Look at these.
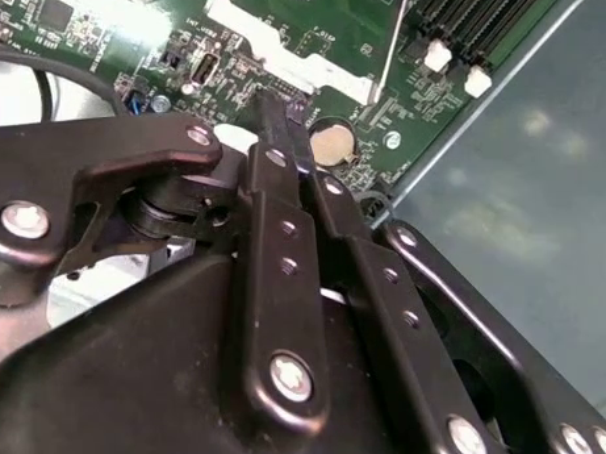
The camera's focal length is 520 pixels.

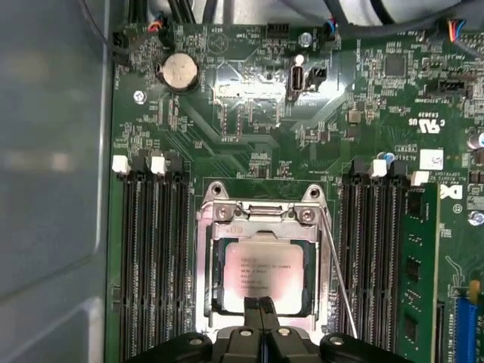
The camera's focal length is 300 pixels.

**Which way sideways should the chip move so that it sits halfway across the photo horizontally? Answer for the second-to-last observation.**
right

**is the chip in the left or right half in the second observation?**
right

